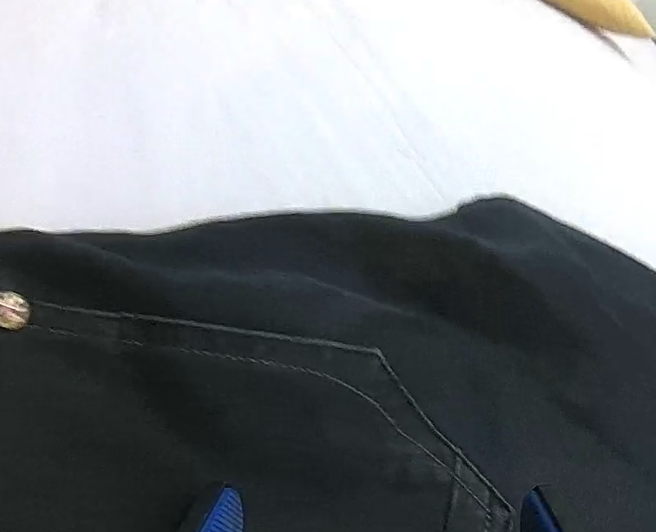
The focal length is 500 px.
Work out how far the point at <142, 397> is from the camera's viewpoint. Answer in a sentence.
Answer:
From the viewpoint of this photo, the point at <142, 397> is 13.0 centimeters away.
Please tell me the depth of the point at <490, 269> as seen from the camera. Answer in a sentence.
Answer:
The point at <490, 269> sits 19.4 centimeters from the camera.
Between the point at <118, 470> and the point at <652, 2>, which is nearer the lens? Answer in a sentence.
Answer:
Measured from the camera, the closer of the point at <652, 2> and the point at <118, 470> is the point at <118, 470>.
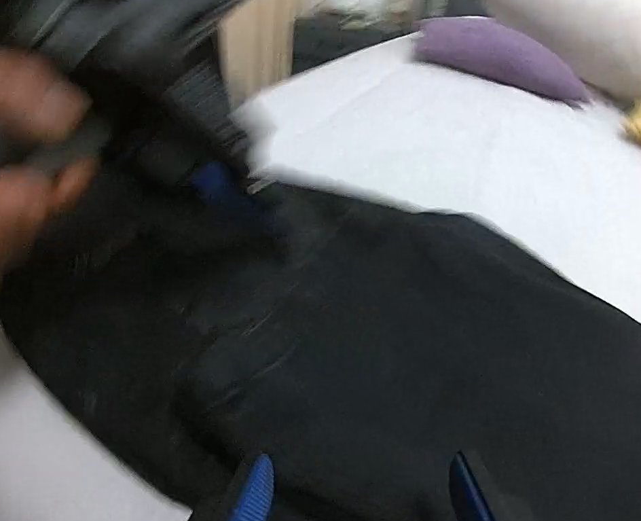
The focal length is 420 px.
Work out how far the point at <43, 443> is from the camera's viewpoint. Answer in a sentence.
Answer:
From the viewpoint of this photo, the point at <43, 443> is 18.4 centimeters away.
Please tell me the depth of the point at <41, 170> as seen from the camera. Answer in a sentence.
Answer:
The point at <41, 170> sits 11.7 centimeters from the camera.
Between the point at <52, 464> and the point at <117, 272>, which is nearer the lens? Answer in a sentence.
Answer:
Measured from the camera, the closer of the point at <117, 272> and the point at <52, 464> is the point at <52, 464>.
